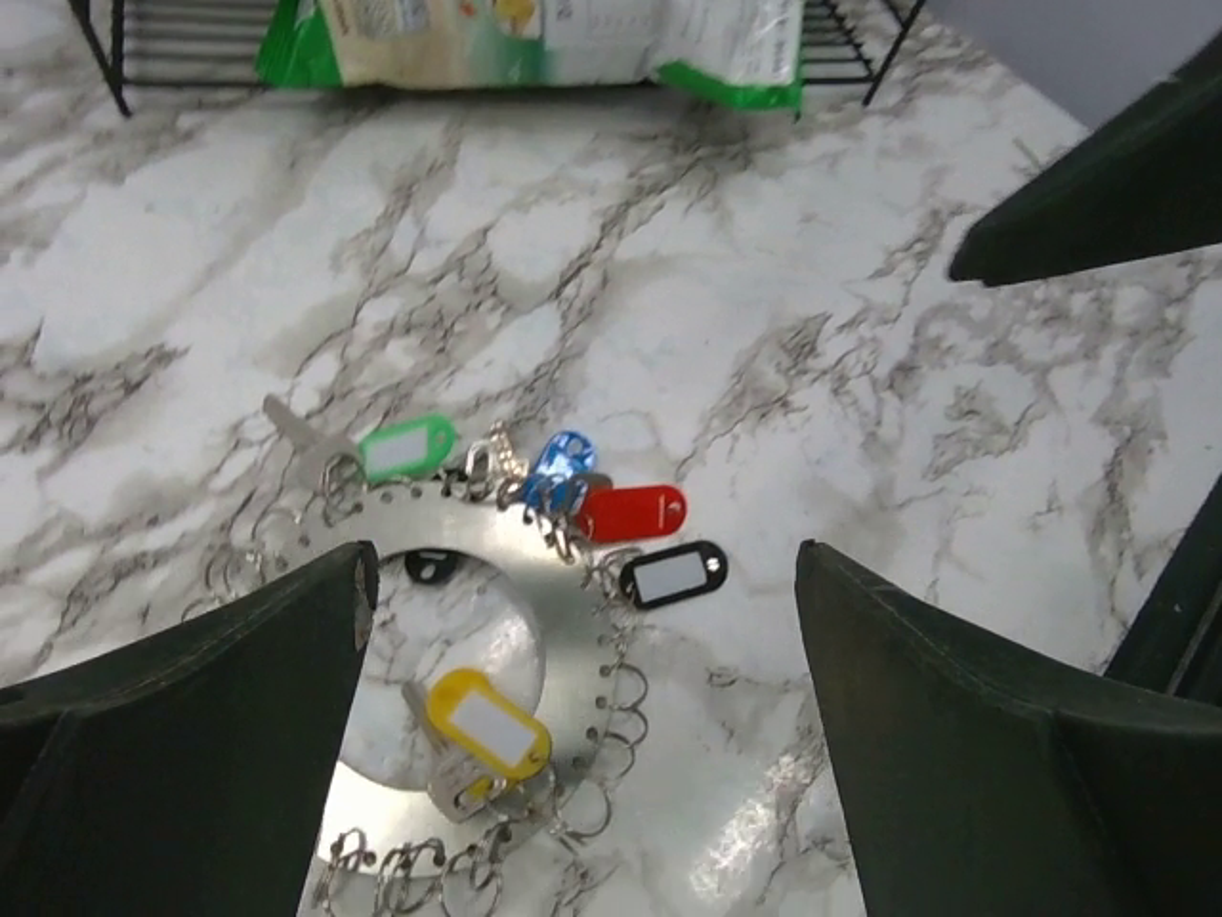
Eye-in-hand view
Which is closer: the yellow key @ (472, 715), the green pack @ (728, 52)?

yellow key

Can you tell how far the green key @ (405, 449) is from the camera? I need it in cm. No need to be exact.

30

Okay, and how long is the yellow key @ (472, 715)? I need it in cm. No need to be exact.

5

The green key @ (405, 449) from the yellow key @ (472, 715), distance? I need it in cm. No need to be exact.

11

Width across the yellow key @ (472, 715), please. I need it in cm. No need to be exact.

2

